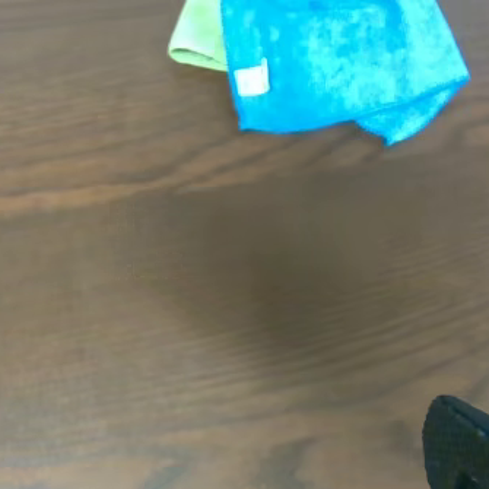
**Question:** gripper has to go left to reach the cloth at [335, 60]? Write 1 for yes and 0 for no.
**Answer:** 0

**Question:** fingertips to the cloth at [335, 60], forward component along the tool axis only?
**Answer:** Projected onto the approach axis, the distance from the fingertips to the cloth at [335, 60] comes to 318 mm.

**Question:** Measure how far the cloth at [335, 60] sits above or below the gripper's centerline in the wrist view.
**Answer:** In the end effector frame, the vertical misalignment between the approach axis and the cloth at [335, 60] is 61 mm up.

